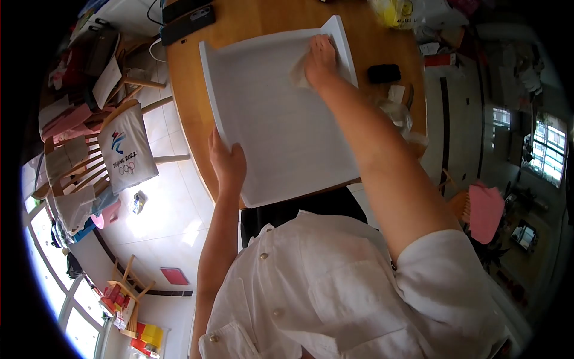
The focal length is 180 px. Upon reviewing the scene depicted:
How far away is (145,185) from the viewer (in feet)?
4.014

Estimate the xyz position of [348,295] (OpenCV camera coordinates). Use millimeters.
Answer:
(45, 106, 147)

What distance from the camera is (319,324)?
0.497 ft

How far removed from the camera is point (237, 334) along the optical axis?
0.466 feet

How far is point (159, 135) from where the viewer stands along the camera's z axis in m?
1.047

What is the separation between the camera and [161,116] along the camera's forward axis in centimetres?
100.6

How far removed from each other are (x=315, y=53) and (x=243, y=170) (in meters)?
0.292

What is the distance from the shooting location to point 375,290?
0.444 ft

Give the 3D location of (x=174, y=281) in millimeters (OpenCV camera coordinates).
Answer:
(-1651, 1268, 1714)

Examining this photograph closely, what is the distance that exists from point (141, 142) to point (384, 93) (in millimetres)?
1034

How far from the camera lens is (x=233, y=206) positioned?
0.314 m

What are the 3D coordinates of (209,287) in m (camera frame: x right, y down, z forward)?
(-0.158, 0.177, 0.248)

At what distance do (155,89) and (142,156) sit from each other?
0.709m

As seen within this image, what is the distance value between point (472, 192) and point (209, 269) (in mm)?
2209

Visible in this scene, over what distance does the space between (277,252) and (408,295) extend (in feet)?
0.567

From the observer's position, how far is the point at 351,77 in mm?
319

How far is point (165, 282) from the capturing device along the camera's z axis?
1705mm
